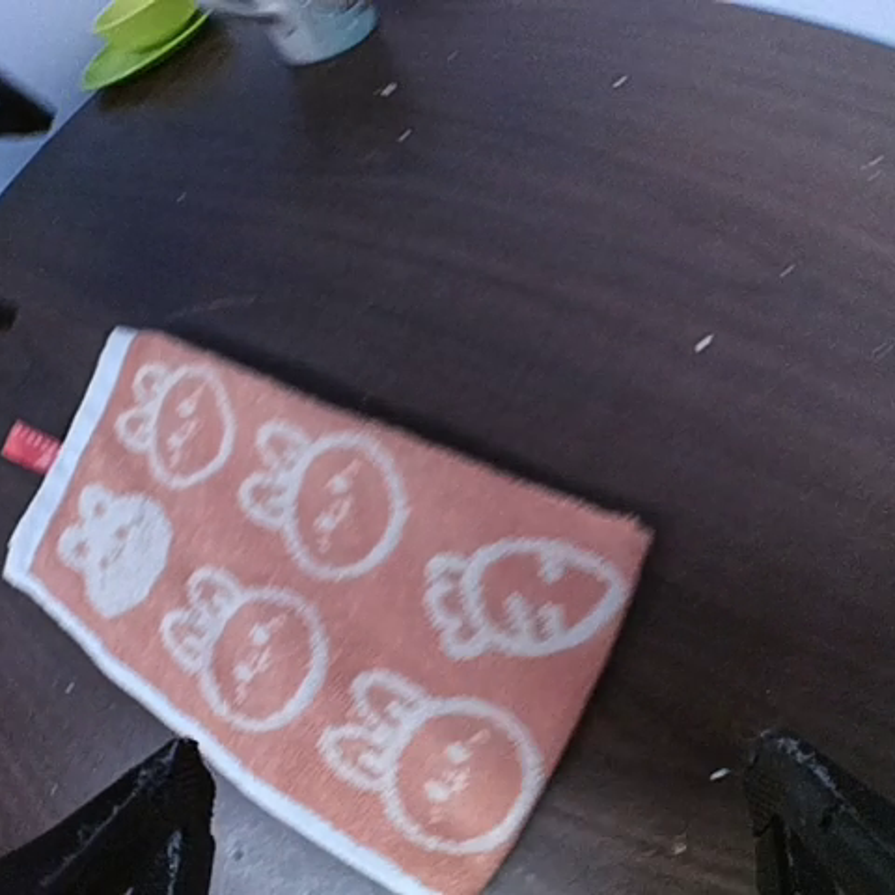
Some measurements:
Operator: what correction lines the end effector up with the mug at (306, 28)? horizontal and vertical
Measure in mm.
Robot: 113 to the left and 201 up
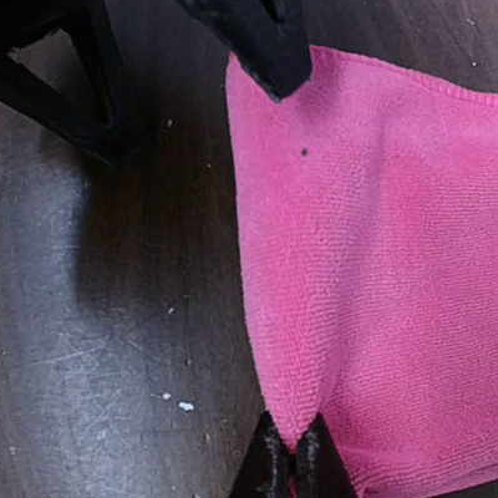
Operator: what correction lines the end effector up with the pink towel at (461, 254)? horizontal and vertical
Measure in mm.
Robot: 55 to the right and 20 up
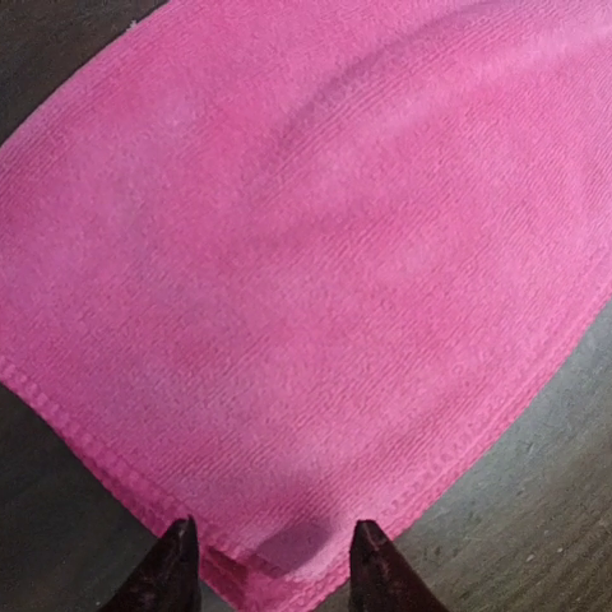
Operator: what correction lines the end effector up with the pink towel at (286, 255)? horizontal and vertical
Measure in mm.
Robot: 2 to the right and 59 up
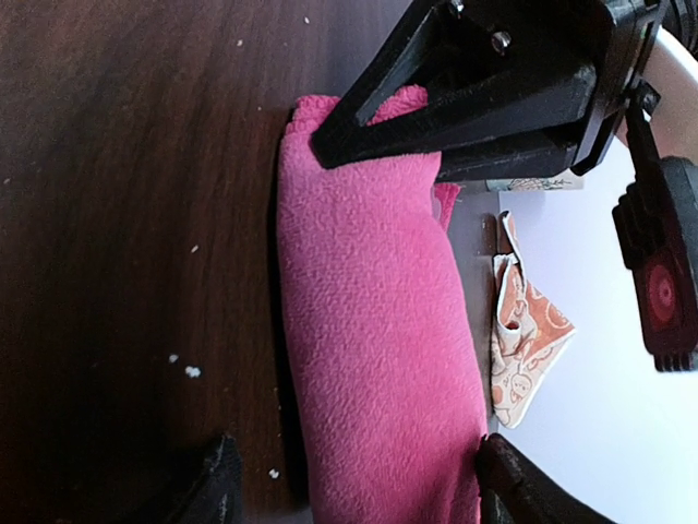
Operator: what correction lines the end effector up with the towel at (388, 386)? horizontal and vertical
Measure in mm.
Robot: 7 to the right and 21 up
